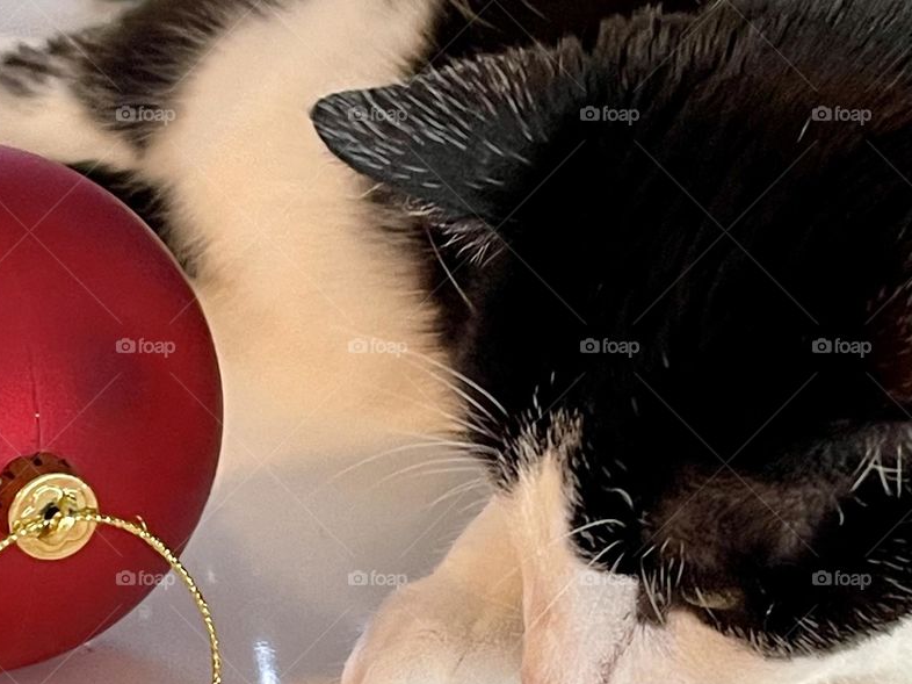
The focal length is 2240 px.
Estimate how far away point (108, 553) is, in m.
0.35
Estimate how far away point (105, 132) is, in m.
0.46
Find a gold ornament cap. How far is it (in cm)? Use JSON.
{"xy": [56, 516], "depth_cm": 33.3}
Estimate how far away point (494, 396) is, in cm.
35.5
